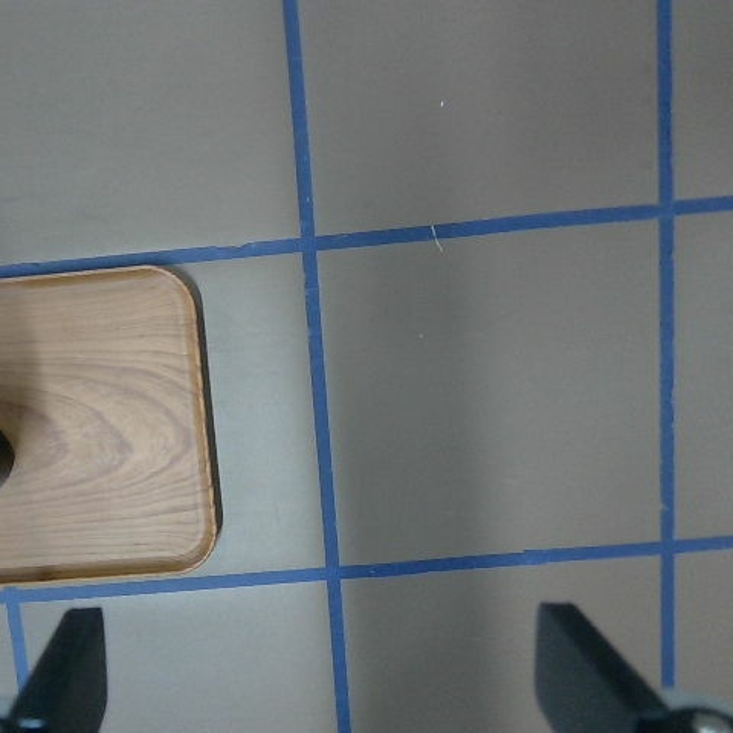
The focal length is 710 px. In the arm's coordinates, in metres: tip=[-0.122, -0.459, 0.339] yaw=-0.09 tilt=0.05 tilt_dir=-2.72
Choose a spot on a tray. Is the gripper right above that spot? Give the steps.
Tray: at (121, 351)
Where the gripper would land: (299, 386)
Offset right in the image ≈ -0.127 m
Offset up in the image ≈ 0.025 m
Image right, in the arm's axes = (cos(yaw), sin(yaw)) = (cos(-0.09), sin(-0.09)) = (0.996, -0.090)
Image up, in the arm's axes = (-sin(yaw), cos(yaw)) = (0.090, 0.996)
Move = offset right × image right + offset up × image up = -0.127 × (0.996, -0.090) + 0.025 × (0.090, 0.996) = (-0.124, 0.036) m
Goal = tip + move = (-0.122, -0.459) + (-0.124, 0.036) = (-0.246, -0.423) m
Length of the move = √((-0.124)² + 0.036²) = 0.129 m
Lined up (within 0.02 m)? 0.129 ≥ 0.02, so no
